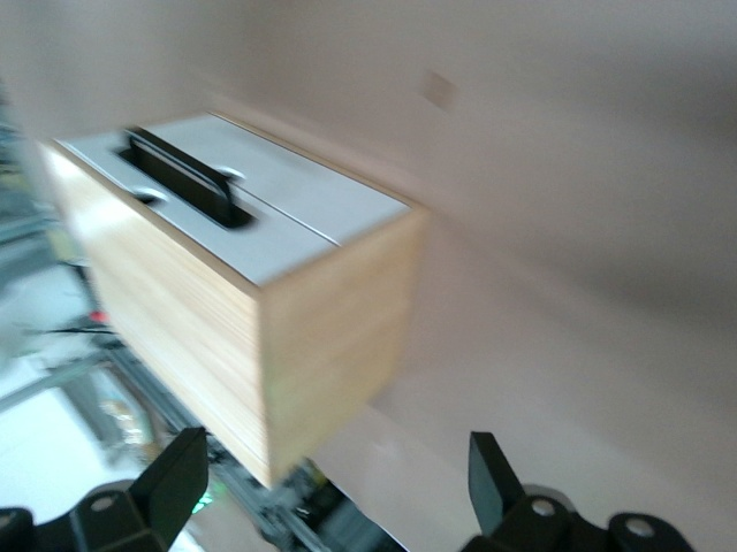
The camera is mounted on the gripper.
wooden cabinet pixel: [311, 345]
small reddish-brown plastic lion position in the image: small reddish-brown plastic lion not found
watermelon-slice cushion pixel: not found
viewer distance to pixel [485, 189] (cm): 38
